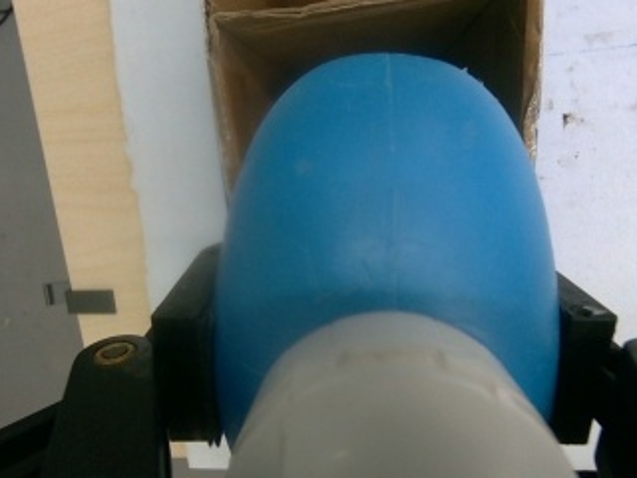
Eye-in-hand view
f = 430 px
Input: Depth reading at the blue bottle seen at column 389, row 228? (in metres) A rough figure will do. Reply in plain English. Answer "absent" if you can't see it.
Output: 0.07 m or so.
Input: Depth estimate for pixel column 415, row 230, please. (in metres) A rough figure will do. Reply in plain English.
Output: 0.07 m from the camera.
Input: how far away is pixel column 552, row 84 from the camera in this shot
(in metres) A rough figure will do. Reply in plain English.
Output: 0.28 m.
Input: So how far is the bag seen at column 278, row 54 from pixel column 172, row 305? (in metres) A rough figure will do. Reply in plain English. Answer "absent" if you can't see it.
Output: absent
